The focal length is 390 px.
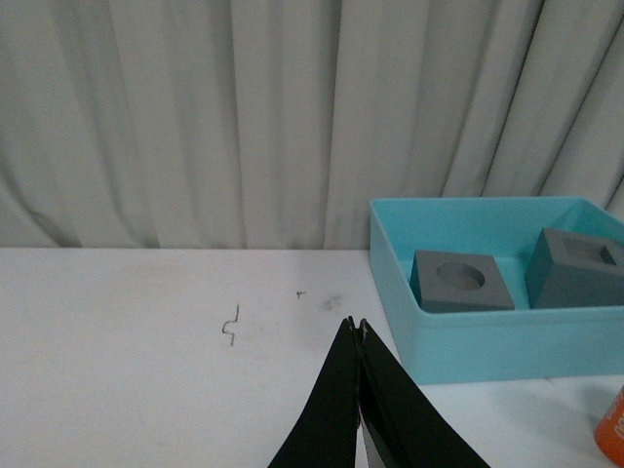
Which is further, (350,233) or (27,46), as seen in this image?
(350,233)

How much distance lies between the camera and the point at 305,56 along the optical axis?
0.45 metres

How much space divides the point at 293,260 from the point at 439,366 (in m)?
0.27

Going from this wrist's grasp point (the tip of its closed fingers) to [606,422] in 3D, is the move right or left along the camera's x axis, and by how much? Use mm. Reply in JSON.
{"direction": "right", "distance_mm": 252}

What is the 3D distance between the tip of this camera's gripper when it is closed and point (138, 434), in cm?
34.1

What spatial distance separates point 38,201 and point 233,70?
0.35 meters

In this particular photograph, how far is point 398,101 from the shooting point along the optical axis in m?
0.47

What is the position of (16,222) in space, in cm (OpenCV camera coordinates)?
(-44.2, -2.5, 57.7)

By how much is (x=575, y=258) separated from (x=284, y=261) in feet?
1.23

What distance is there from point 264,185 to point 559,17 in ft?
1.29

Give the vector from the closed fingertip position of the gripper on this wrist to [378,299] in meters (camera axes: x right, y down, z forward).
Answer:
(0.080, 0.058, 0.414)

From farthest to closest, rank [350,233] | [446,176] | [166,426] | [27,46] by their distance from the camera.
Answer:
[350,233] > [446,176] > [27,46] > [166,426]

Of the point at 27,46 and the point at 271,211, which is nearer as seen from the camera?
the point at 27,46

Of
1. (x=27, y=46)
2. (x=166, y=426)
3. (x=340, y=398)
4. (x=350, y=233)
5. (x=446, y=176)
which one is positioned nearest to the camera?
(x=340, y=398)

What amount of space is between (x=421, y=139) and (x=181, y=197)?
1.113ft

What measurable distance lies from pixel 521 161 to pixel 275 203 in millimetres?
344

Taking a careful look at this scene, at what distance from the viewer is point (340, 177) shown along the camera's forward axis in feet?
1.74

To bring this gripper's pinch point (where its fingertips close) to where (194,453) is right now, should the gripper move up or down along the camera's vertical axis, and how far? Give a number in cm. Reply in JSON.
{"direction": "down", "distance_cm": 16.6}

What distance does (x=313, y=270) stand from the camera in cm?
56.9

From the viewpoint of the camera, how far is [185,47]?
0.44 meters

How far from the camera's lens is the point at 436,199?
0.54 metres

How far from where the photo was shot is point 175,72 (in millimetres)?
452

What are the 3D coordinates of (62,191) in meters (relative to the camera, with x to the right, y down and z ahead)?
(-0.348, -0.067, 0.540)

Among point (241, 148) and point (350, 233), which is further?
point (350, 233)

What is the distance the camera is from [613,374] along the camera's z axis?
415 millimetres

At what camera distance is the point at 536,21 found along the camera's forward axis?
0.44 meters

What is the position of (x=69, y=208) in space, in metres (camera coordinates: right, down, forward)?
(-0.350, -0.046, 0.559)
